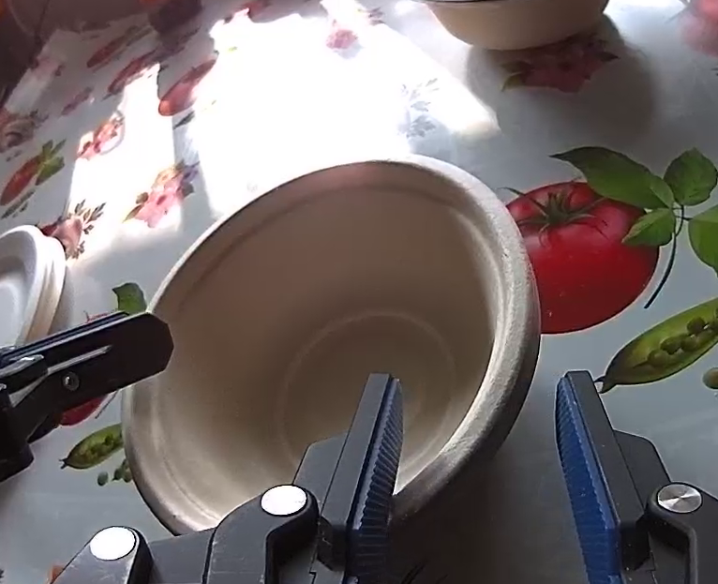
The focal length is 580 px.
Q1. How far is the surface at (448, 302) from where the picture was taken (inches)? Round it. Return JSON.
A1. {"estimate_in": 7}

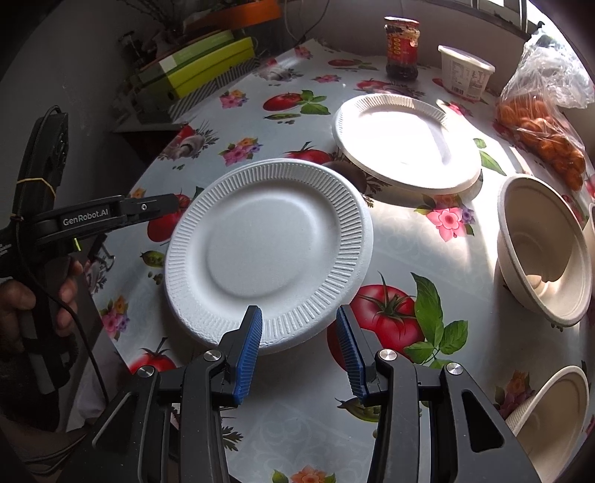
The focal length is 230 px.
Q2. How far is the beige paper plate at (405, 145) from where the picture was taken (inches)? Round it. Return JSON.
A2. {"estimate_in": 9}

